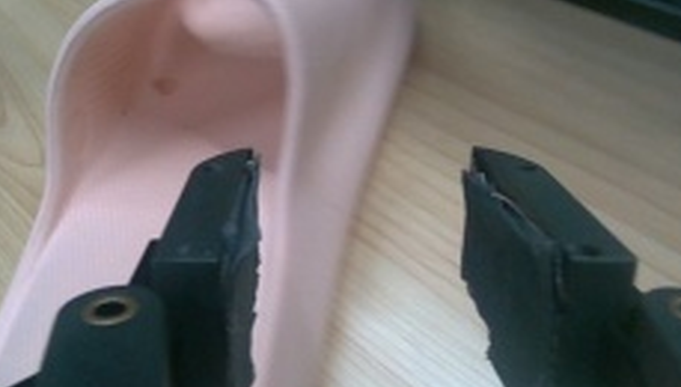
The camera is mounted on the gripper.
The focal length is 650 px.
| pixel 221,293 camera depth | 2.9 in. |
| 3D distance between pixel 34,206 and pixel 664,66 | 9.3 in. |
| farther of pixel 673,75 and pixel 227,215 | Pixel 673,75. |
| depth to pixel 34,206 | 9.3 in. |
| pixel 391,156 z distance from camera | 8.9 in. |
